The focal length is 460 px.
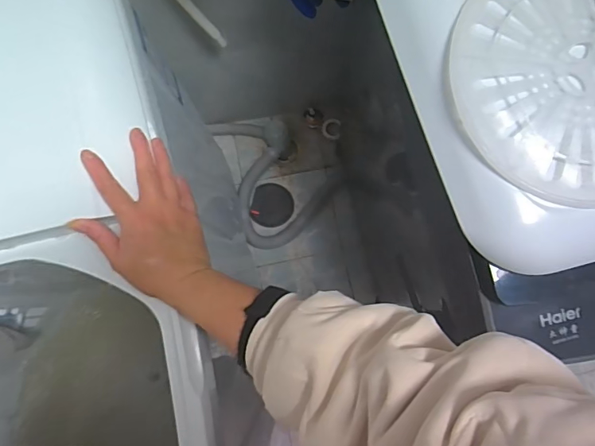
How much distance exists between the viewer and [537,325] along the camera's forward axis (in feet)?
1.374

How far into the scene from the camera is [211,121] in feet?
4.462

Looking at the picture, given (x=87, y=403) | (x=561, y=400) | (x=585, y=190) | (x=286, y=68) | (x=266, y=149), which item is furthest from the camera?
(x=266, y=149)

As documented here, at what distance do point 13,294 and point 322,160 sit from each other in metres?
0.804

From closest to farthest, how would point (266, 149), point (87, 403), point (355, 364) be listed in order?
point (355, 364), point (87, 403), point (266, 149)

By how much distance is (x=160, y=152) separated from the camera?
48.3 centimetres

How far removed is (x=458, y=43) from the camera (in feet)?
1.229

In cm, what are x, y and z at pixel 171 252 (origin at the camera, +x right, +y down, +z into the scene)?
(-11.3, 2.6, 43.8)

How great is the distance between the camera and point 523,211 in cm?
38.5

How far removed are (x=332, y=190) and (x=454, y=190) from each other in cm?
92.0

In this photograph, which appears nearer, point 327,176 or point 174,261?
point 174,261

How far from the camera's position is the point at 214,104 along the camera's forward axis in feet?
4.293

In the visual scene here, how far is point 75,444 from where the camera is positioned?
2.947 ft

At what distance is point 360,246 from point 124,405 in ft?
2.122

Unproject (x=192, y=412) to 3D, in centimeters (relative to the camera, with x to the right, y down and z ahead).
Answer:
(-9.6, 17.8, 45.5)

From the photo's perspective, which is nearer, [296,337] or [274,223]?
[296,337]

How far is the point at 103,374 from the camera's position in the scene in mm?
945

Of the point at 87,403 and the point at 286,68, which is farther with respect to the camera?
the point at 286,68

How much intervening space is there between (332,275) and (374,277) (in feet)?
0.410

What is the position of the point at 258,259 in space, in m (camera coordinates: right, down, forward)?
(-0.101, 0.100, 1.308)

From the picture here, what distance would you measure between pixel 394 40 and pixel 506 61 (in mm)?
103

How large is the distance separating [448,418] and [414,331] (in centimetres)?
7.9

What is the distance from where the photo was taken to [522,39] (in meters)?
0.374
